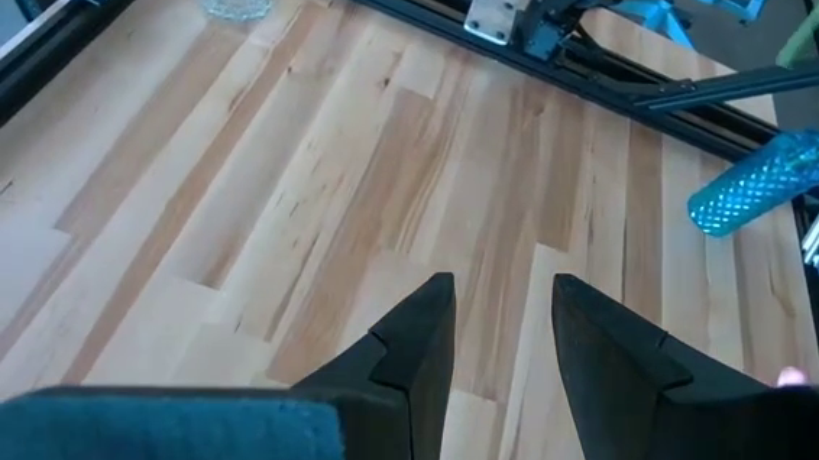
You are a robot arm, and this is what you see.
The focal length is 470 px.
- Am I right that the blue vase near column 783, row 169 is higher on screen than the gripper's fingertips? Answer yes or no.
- Yes
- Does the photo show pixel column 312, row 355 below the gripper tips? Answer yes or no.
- Yes
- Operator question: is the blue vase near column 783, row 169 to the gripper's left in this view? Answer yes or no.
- No
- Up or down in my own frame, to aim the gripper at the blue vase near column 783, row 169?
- Down
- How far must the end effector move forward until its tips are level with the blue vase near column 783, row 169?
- 30.7 centimetres
